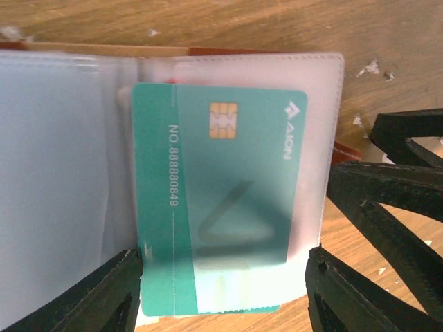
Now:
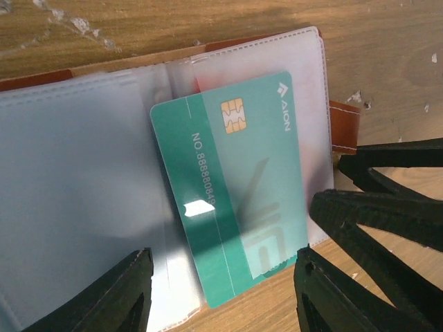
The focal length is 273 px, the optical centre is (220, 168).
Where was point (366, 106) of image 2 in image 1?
[387, 77]
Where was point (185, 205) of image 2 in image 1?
moved
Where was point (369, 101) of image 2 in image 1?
[391, 70]
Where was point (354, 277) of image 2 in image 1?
[383, 272]
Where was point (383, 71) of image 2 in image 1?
[410, 30]
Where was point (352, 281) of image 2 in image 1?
on the gripper
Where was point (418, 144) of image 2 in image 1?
out of view
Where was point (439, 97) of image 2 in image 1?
out of view
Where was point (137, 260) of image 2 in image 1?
on the gripper
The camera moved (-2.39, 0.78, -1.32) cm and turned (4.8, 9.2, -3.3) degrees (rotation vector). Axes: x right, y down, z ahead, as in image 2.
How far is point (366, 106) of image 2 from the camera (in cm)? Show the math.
Same point in image 1: (387, 77)
Lens distortion: small
With the camera's turn undone = (387, 77) rotated by (-4.8, -9.2, 3.3) degrees = (333, 115)
Shift in x = 333 - 366 = -33 px
Pixels from centre = 333 - 220 = 113 px
Depth = (focal length · move right - pixels from centre · move ahead) / shift = (273 · (-2.39) - 113 · (-1.32)) / (-33) = (-652.47 - (-149.16)) / (-33) = -503.31 / (-33) = 15.3 cm
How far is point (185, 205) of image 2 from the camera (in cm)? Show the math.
Same point in image 1: it moved, so can't triangulate
Estimated depth ≈ 9.5 cm
